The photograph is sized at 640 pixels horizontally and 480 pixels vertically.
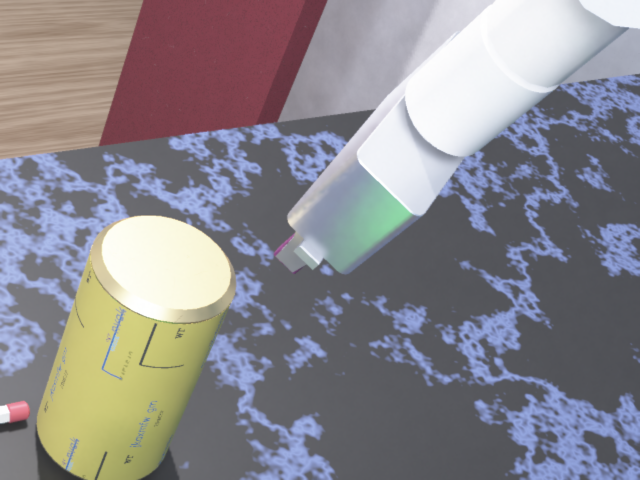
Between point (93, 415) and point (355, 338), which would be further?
point (355, 338)

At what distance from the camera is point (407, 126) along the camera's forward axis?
1.709 ft

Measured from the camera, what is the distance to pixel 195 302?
54.7cm

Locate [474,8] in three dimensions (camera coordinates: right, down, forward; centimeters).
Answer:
(21.6, -32.3, 178.4)

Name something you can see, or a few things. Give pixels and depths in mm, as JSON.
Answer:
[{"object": "can", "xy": [133, 347], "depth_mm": 548}]

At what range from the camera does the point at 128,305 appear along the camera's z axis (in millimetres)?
537

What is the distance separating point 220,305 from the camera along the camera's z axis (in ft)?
1.818

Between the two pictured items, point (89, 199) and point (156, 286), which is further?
point (89, 199)

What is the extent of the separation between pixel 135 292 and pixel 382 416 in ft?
0.724

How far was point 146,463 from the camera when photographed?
0.609 m

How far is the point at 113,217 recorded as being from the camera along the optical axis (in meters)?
0.756

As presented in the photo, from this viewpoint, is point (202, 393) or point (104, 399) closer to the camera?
point (104, 399)

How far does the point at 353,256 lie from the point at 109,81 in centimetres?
181.6

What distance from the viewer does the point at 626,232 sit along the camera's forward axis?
37.10 inches

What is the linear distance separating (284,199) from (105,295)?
29.8 centimetres

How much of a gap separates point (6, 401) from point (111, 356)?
10.2 cm

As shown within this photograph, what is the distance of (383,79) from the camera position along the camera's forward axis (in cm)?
195.1

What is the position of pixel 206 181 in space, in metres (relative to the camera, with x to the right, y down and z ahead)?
(-0.072, -0.037, 0.813)
